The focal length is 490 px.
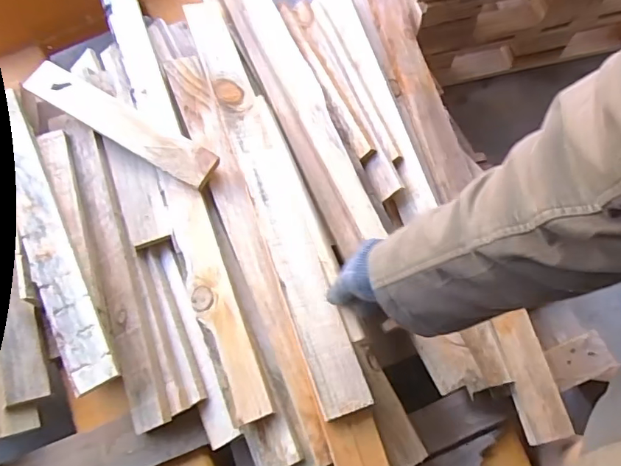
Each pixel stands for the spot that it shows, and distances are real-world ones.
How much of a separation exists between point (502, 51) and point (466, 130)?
0.18m

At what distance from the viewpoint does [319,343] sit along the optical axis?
617 millimetres

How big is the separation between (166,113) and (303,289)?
366 mm

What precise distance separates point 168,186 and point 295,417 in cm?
37.9

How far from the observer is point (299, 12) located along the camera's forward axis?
88.8 cm

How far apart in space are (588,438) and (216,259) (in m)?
0.48

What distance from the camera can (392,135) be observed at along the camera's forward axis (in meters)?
0.79

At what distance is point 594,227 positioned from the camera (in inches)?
11.80

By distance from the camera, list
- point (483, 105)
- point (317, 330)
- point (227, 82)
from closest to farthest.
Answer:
1. point (317, 330)
2. point (227, 82)
3. point (483, 105)

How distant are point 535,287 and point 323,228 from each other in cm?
35.6

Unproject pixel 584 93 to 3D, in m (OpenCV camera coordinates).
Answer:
(0.169, -0.086, 0.303)

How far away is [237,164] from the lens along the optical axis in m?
0.76

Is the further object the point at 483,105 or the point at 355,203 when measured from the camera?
the point at 483,105

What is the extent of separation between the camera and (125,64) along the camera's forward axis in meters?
0.83

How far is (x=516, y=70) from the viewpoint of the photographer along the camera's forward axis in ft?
3.61

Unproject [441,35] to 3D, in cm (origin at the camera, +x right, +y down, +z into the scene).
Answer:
(24.9, -37.5, 93.1)

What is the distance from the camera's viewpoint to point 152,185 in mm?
749

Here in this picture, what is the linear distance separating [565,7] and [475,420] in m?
0.79

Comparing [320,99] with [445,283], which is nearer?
[445,283]

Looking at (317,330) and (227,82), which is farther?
(227,82)

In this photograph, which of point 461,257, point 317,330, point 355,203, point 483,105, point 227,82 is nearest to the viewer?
point 461,257

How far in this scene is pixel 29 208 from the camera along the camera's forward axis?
29.47 inches

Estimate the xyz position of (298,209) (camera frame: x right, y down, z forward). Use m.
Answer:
(-0.017, -0.033, 0.701)
